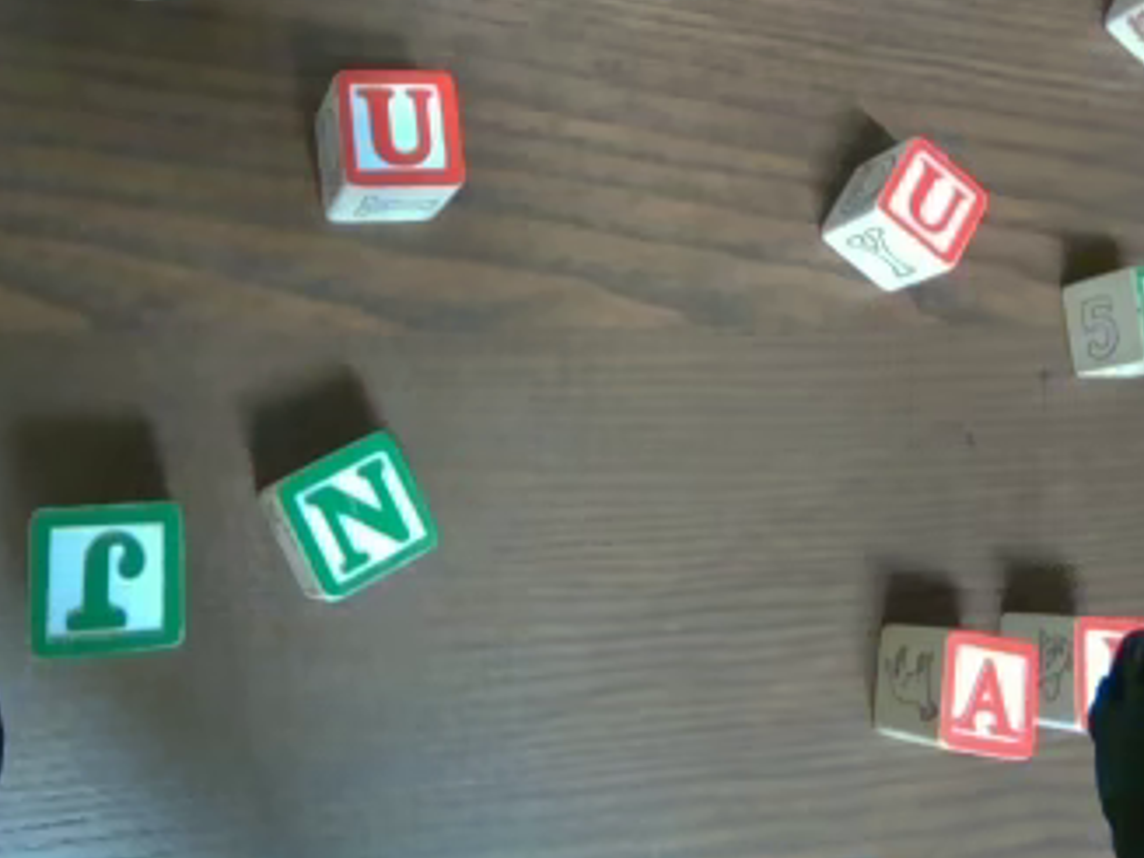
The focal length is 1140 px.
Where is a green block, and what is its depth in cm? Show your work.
Position in the image: (355, 520)
Endpoints: (285, 552), (416, 486)
Apparent span = sqrt((416 - 285)^2 + (552 - 486)^2) = 147 px
Real span ≈ 3.2 cm
Distance = focal length * real span / apparent span = 1140 * 3.2 / 147 = 24.8 cm
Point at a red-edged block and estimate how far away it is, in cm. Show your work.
Position in the image: (991, 674)
Endpoints: (985, 754), (995, 635)
Apparent span = sqrt((995 - 985)^2 + (754 - 635)^2) = 119 px
Real span ≈ 3.1 cm
Distance = focal length * real span / apparent span = 1140 * 3.1 / 119 = 29.7 cm
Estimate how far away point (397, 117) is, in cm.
28.0
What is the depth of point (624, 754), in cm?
29.5
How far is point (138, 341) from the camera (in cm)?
27.7
